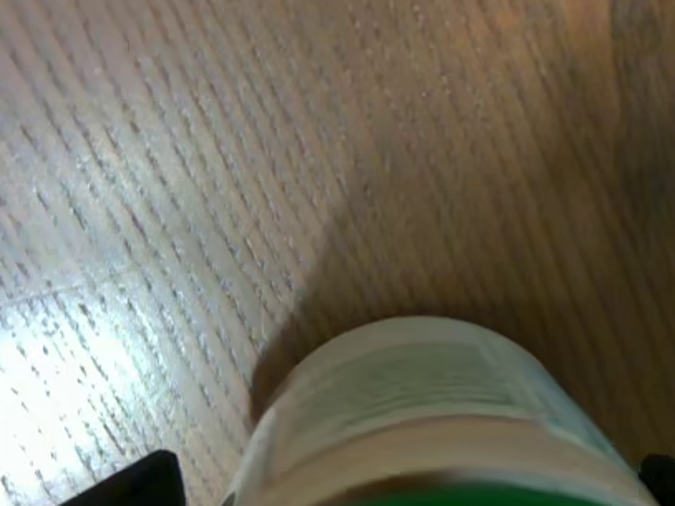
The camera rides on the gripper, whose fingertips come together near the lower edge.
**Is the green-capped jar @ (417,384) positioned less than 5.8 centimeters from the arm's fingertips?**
yes

